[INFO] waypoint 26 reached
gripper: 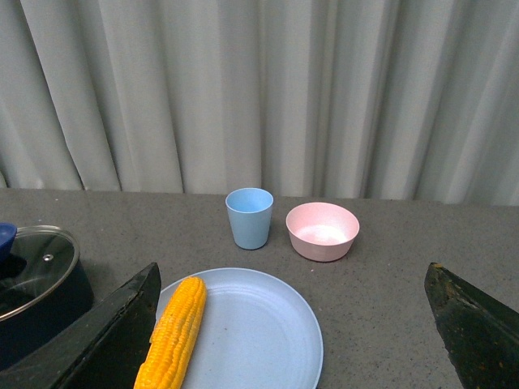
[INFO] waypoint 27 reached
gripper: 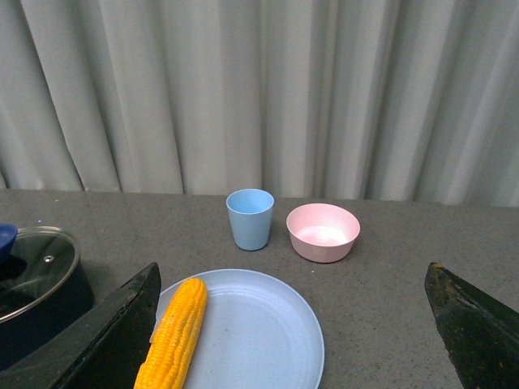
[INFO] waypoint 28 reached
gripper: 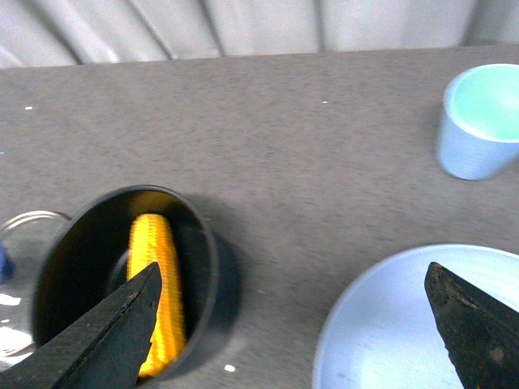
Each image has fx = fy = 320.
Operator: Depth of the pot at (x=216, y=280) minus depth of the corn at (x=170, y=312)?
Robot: -47 millimeters
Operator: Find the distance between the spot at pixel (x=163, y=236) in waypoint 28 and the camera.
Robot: 324 millimeters
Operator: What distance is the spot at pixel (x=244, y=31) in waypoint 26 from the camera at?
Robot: 535 millimeters
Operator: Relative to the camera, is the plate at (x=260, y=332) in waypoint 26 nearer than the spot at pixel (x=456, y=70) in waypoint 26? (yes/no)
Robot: Yes
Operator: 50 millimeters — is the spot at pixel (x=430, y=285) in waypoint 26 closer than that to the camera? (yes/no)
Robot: No
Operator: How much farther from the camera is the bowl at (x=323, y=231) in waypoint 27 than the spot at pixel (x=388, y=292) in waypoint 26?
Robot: 119 millimeters
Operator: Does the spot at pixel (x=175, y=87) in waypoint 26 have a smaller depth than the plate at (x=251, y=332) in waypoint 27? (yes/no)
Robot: No
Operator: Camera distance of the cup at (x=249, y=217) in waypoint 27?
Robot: 494 millimeters
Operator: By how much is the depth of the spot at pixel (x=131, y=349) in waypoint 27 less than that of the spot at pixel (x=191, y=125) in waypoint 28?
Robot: 346 millimeters
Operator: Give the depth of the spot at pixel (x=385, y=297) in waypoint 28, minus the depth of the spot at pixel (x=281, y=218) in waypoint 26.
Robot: -361 millimeters
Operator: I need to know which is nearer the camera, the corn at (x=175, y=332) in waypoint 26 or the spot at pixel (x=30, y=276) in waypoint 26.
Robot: The corn at (x=175, y=332) in waypoint 26
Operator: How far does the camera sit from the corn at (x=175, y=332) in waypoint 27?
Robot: 345 millimeters
